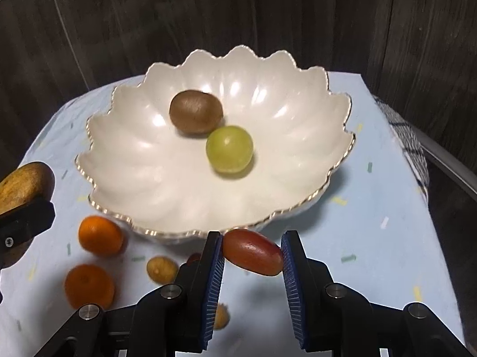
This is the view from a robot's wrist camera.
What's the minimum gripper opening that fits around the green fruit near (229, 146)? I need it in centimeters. 4.6 centimeters
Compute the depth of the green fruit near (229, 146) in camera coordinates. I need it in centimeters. 25.8 centimeters
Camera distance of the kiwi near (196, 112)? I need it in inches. 11.8 inches
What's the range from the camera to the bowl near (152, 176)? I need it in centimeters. 29.3 centimeters
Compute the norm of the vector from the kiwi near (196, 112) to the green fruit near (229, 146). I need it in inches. 2.8 inches
